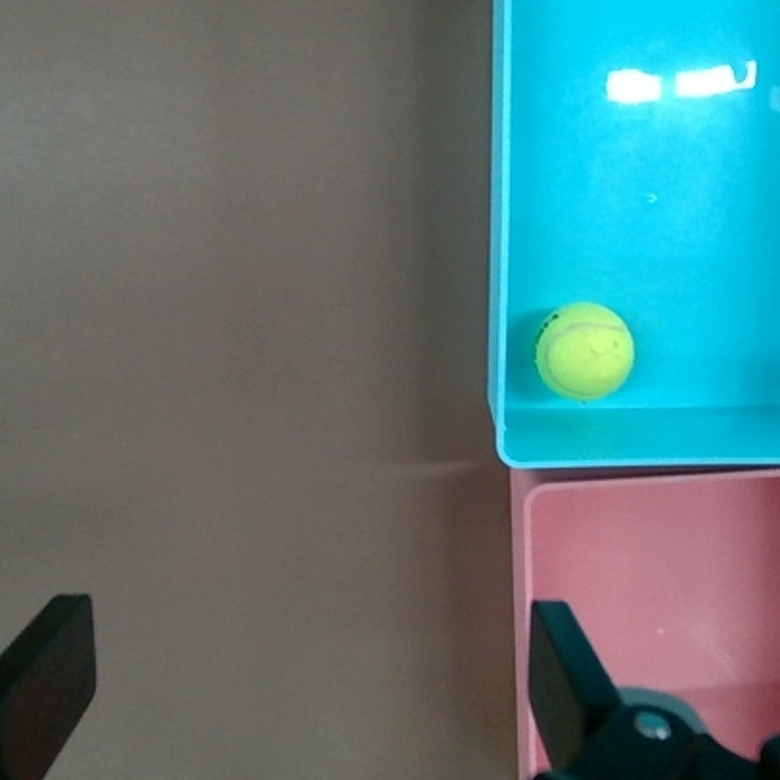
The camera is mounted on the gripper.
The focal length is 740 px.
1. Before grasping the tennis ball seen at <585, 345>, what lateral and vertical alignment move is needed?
Right by 15.5 centimetres / up by 2.4 centimetres.
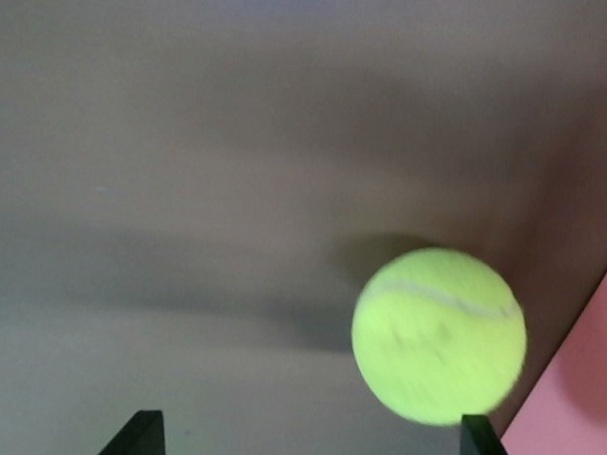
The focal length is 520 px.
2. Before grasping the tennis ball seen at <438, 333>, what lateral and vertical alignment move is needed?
Right by 4.2 centimetres / up by 2.4 centimetres.
